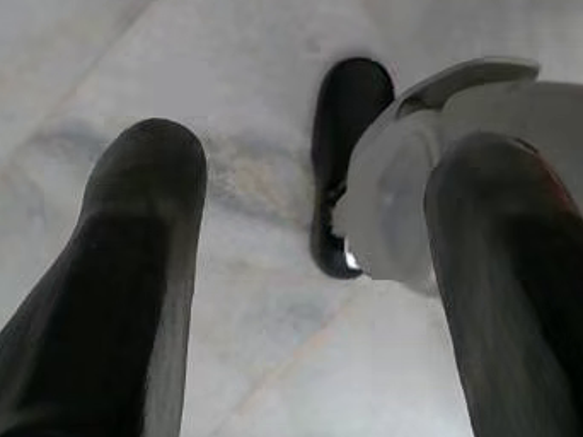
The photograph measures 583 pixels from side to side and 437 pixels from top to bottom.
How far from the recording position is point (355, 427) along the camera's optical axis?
68.1 centimetres

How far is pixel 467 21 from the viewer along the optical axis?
59.5 centimetres

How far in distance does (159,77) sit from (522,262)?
22.18 inches

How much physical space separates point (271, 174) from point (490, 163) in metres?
0.534

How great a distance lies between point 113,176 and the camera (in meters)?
0.086

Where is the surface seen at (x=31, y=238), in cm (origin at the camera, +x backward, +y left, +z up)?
(-63.9, 24.3, -1.8)

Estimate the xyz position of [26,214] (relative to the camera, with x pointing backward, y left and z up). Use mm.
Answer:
(-634, 247, 4)

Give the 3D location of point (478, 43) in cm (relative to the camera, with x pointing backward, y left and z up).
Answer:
(-60.0, -16.3, 15.3)

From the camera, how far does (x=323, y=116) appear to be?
0.601m

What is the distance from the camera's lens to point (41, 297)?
0.065m

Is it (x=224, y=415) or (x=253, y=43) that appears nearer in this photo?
(x=253, y=43)

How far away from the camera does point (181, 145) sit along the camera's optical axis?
0.099 meters

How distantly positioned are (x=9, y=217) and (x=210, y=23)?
26.0 cm

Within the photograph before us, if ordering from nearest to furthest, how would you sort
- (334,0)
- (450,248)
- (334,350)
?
1. (450,248)
2. (334,0)
3. (334,350)

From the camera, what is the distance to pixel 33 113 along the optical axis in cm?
61.1

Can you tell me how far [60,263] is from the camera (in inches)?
2.72

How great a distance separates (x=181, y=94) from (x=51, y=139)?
126 mm

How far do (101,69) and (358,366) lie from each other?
1.186ft

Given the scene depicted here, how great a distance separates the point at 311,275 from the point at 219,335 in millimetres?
103

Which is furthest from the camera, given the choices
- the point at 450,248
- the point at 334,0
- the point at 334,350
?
the point at 334,350

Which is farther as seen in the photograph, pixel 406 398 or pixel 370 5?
pixel 406 398

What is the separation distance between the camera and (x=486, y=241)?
82 millimetres

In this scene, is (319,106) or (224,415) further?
(224,415)
